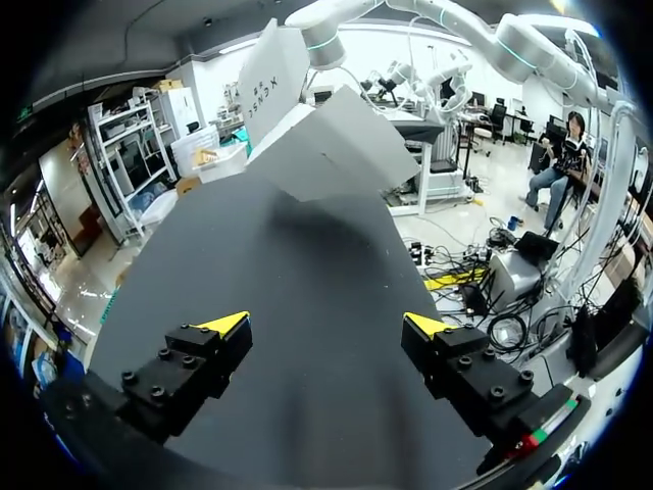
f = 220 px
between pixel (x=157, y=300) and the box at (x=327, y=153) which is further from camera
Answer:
pixel (x=157, y=300)
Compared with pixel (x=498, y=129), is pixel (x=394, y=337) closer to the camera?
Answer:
yep
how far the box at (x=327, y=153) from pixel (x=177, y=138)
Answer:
4.19 m
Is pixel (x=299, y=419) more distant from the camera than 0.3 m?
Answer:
nope
